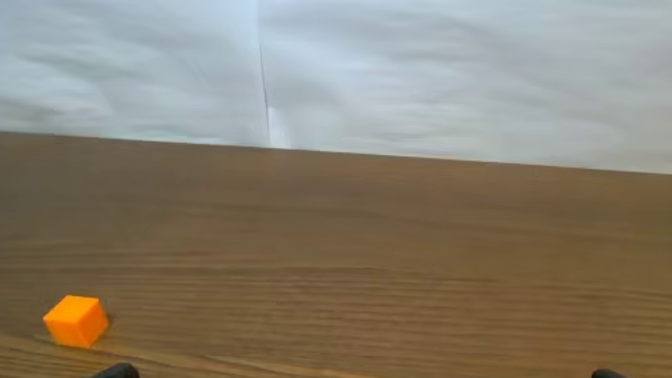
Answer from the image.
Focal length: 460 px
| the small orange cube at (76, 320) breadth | 1.6 inches |
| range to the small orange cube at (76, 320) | 12.6 inches |
